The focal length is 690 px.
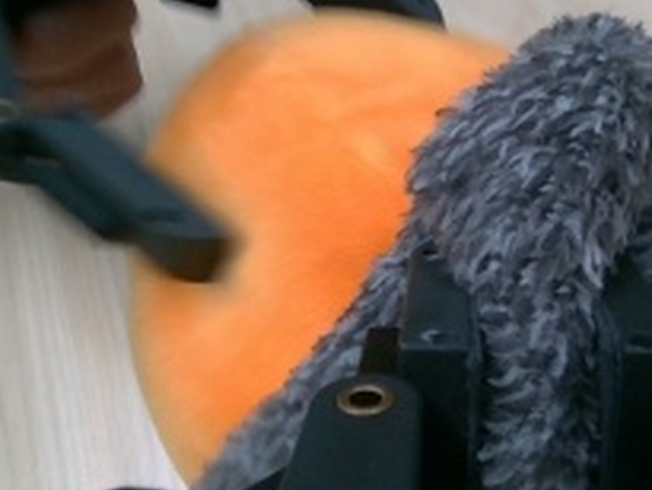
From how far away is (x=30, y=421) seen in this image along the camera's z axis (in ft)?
0.739

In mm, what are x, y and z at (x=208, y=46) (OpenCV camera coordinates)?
(-53, -93, 335)

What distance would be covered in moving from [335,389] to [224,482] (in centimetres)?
2.6

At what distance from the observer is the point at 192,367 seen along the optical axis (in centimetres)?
13.2

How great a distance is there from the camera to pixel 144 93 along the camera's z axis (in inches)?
12.66

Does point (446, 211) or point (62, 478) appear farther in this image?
point (62, 478)

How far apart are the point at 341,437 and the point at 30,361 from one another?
0.201 meters

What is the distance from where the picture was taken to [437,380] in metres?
0.071

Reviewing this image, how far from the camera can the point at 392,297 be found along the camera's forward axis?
0.091 meters

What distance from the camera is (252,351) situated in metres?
0.128

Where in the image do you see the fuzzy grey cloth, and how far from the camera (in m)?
(567,176), 0.078 m

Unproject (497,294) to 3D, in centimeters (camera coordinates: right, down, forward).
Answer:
(2.0, 0.6, 7.9)

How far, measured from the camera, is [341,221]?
0.123m

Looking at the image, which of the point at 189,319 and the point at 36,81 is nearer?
the point at 189,319

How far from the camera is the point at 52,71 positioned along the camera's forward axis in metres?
0.188

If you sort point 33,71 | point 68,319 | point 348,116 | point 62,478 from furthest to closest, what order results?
1. point 68,319
2. point 62,478
3. point 33,71
4. point 348,116

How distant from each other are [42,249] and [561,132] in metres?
0.233

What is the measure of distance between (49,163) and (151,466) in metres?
0.102
